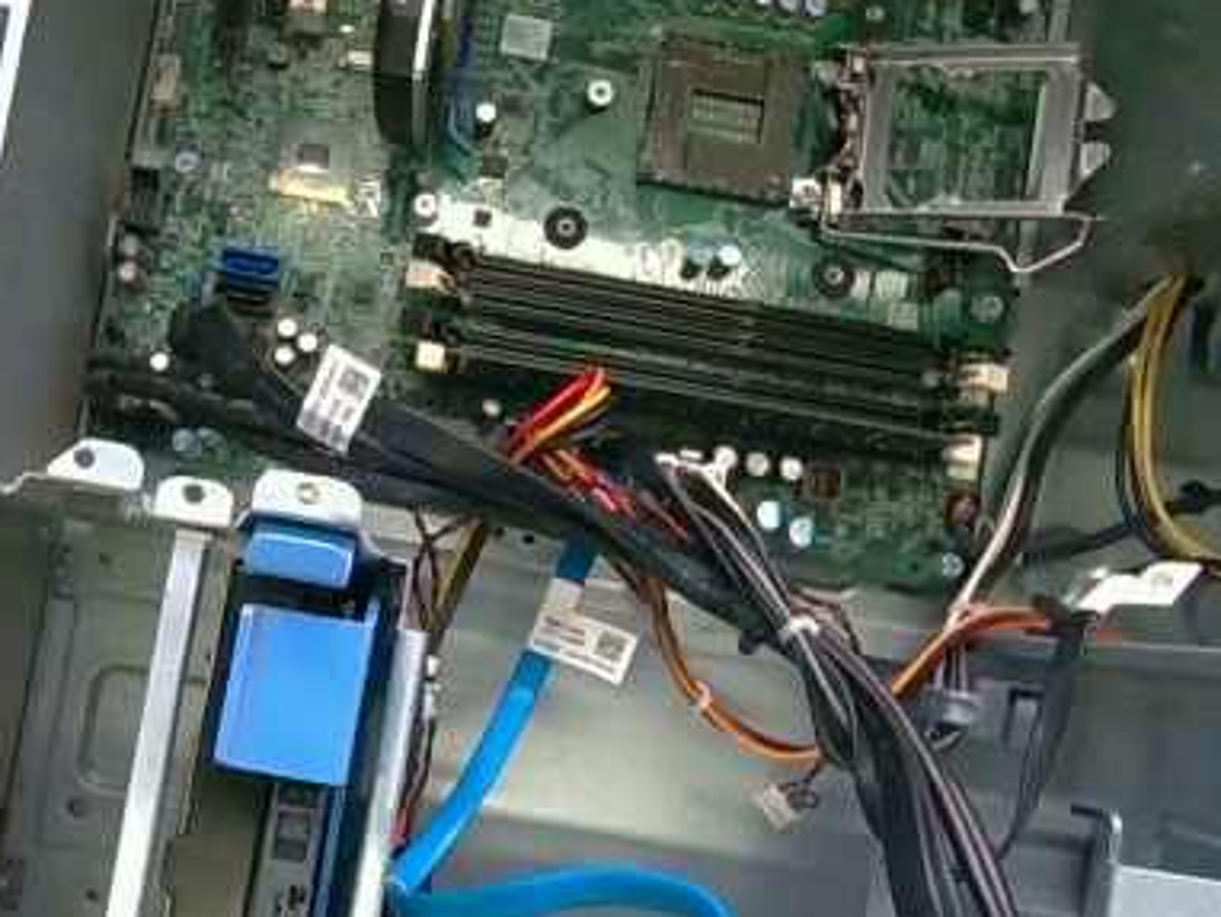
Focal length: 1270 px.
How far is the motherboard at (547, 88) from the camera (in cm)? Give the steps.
Real span ≈ 24.5 cm
Edge pixels: (165, 12), (1064, 192)
Apparent span = sqrt((1064 - 165)^2 + (192 - 12)^2) = 917 px
Depth = focal length * real span / apparent span = 1270 * 24.5 / 917 = 33.9 cm
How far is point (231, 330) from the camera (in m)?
0.289
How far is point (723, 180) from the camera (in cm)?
34.6
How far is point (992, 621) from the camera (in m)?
0.320
